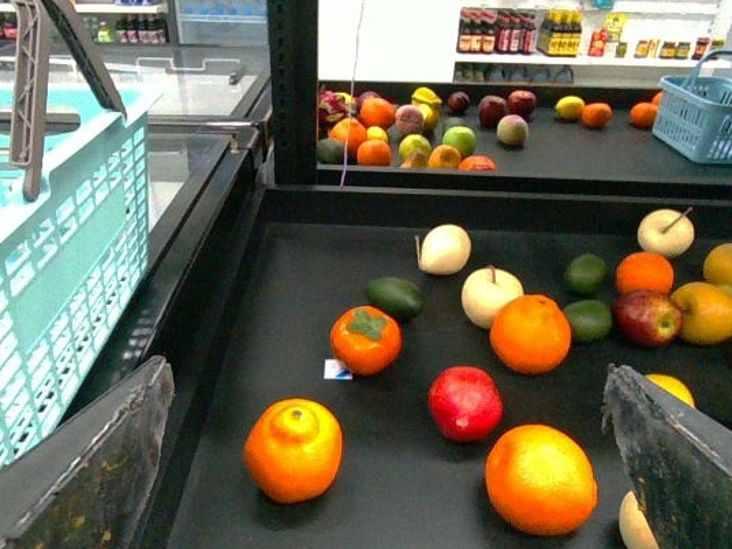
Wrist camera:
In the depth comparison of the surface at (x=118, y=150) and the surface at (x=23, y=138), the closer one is the surface at (x=23, y=138).
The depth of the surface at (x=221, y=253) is 746 millimeters.
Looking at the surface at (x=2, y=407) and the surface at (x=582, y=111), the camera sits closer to the surface at (x=2, y=407).
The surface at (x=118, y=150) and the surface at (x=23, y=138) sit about 150 millimeters from each other.
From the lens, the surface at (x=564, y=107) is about 1663 millimeters away.
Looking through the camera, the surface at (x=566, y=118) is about 1677 millimeters away.
